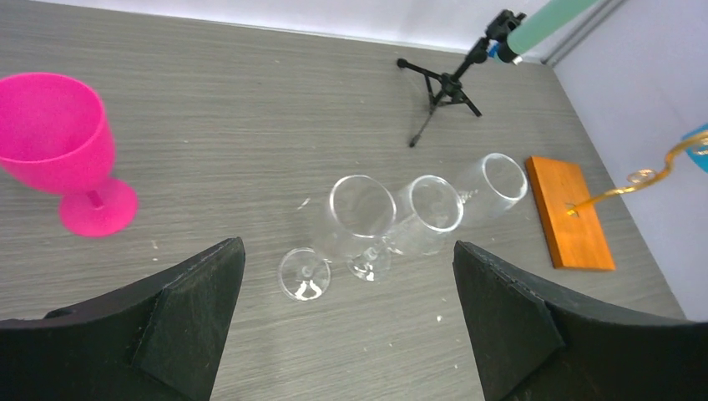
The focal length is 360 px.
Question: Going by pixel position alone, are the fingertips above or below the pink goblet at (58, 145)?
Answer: below

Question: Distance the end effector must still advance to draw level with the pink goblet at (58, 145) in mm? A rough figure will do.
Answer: 172

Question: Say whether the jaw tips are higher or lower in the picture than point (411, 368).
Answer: higher

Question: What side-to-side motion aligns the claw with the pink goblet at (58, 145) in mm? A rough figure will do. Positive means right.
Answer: -272

